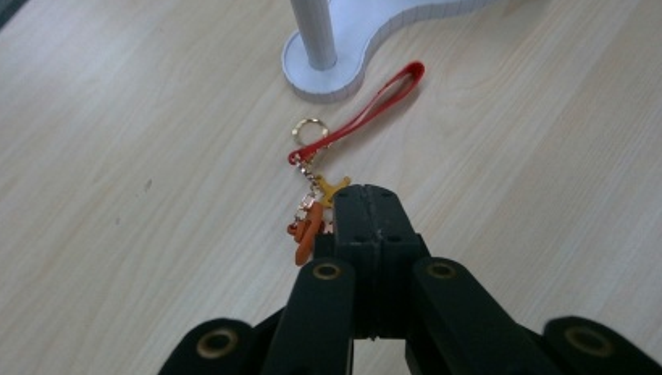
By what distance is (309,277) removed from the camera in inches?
2.81

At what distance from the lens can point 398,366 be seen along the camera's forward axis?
0.210m

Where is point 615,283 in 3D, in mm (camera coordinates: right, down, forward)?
(170, 57, 205)

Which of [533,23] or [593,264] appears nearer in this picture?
[593,264]

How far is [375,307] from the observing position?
8.3cm

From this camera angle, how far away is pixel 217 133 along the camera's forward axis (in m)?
0.257

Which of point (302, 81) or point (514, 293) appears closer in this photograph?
point (514, 293)

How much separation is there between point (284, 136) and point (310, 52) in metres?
0.059

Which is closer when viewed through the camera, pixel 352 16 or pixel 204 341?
pixel 204 341

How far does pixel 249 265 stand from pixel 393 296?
169 mm

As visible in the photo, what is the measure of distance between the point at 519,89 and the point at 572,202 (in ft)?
0.268

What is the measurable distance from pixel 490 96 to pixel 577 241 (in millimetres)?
107

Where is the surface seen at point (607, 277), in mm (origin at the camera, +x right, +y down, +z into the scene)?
(166, 54, 206)

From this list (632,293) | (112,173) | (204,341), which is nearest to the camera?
(204,341)

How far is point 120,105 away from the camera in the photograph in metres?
0.272

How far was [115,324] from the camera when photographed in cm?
23.8

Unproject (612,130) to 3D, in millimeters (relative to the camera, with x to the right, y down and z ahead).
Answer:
(182, -37, 223)

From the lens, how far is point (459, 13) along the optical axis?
25.1 cm

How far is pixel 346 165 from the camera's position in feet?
0.785

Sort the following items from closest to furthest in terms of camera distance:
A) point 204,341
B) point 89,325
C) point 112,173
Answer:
point 204,341
point 89,325
point 112,173

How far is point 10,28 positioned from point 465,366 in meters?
0.415

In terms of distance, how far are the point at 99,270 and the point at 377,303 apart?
242 mm

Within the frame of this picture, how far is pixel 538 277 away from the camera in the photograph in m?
0.210
